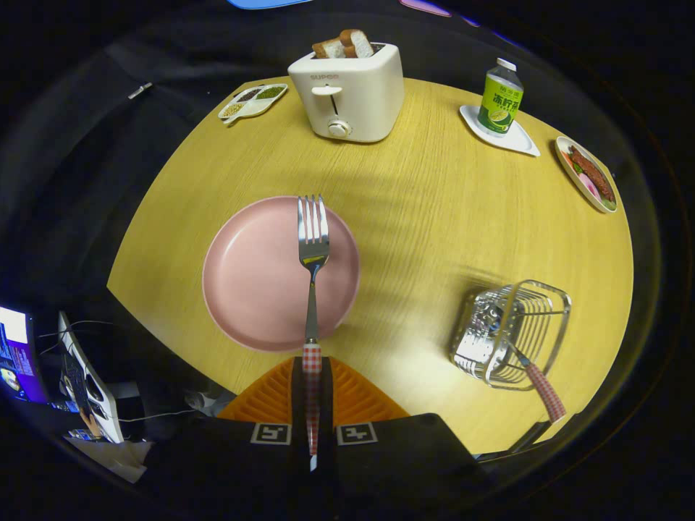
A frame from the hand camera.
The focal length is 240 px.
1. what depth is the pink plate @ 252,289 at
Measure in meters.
approx. 0.274 m
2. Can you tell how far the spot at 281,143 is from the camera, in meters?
approx. 0.357 m
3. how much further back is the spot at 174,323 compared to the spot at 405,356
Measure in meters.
approx. 0.043 m
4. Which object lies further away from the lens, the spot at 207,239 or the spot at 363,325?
the spot at 207,239
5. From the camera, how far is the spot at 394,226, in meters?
approx. 0.283 m
